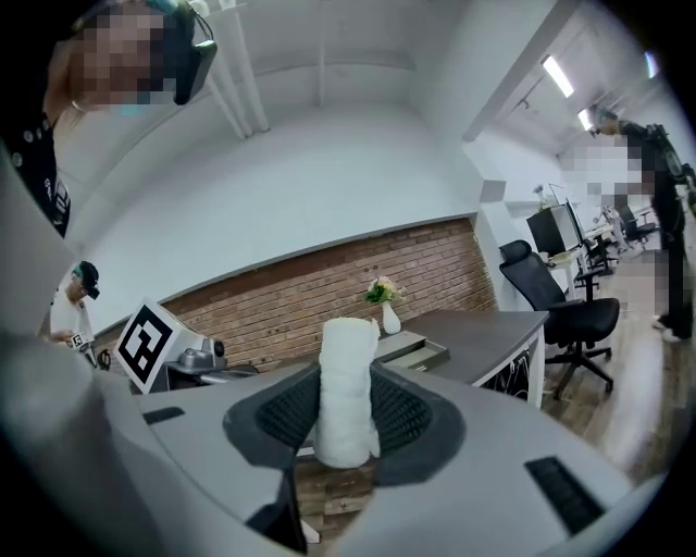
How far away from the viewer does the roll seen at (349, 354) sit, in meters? Around 0.099m.
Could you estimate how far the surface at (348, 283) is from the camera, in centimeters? Its depth is about 105.4cm.
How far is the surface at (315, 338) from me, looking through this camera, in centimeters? It's roughly 99.6cm from the lens.
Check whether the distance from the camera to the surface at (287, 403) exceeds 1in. Yes
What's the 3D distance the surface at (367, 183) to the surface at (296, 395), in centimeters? Best guess: 120.3cm.
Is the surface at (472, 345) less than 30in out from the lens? Yes
